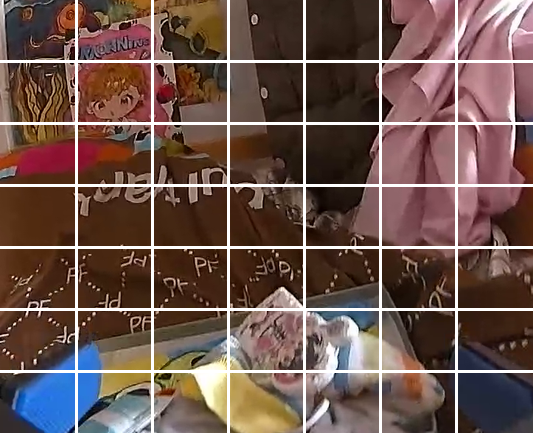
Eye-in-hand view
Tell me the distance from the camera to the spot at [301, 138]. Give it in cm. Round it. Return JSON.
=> {"value_cm": 92}
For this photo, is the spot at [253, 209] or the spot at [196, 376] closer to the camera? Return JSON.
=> {"value": "spot at [196, 376]"}
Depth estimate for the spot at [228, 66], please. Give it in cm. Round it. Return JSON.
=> {"value_cm": 127}
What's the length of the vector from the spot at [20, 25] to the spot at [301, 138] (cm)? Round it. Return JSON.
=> {"value_cm": 77}
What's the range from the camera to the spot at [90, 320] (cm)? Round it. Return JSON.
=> {"value_cm": 66}
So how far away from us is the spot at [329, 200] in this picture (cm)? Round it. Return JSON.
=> {"value_cm": 91}
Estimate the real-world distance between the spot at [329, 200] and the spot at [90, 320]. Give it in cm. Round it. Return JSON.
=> {"value_cm": 44}
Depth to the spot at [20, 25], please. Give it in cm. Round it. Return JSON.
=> {"value_cm": 118}
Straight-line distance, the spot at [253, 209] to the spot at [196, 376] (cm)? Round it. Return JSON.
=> {"value_cm": 41}
